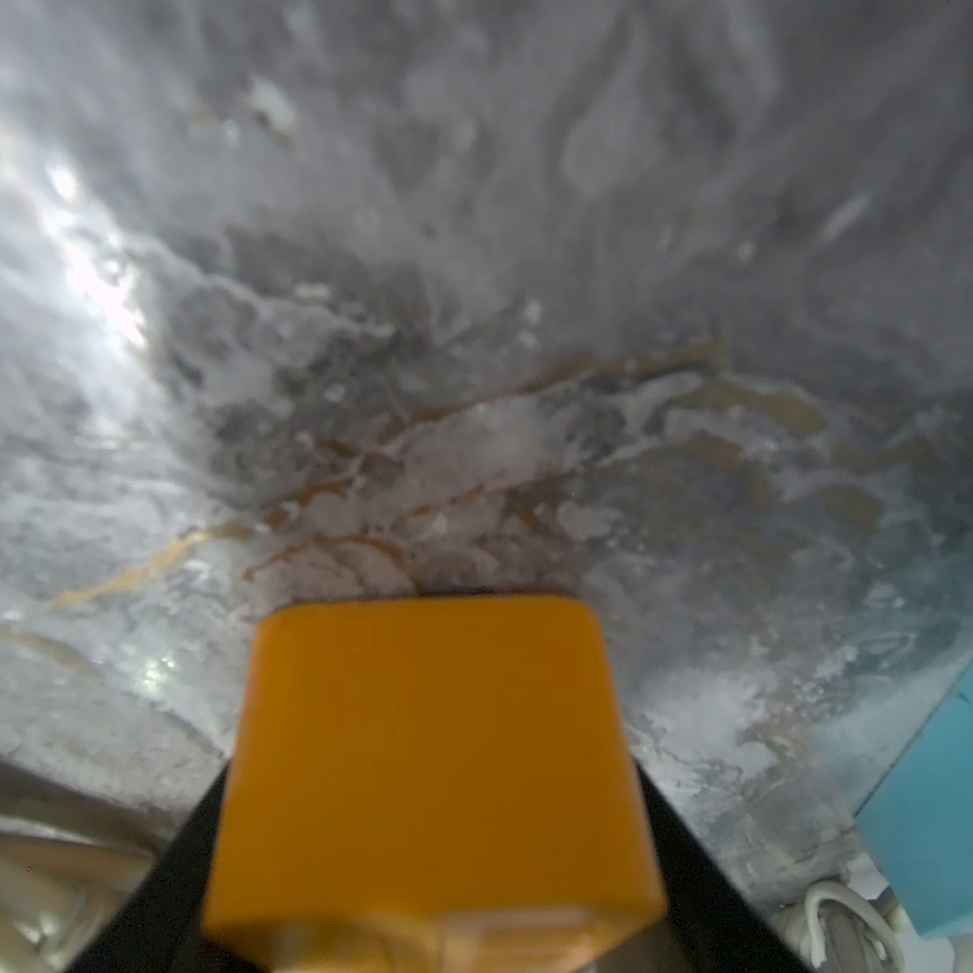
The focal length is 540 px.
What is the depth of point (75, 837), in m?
0.126
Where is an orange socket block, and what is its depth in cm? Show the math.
Pixel: (433, 819)
Edge pixels: (227, 784), (637, 784)
Apparent size = 637 − 227 = 410 px
Real size ≈ 4.6 cm
Distance from the camera = focal length × real size / apparent size = 540 × 4.6 / 410 = 6.1 cm
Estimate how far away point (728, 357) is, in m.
0.051
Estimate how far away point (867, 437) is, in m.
0.060
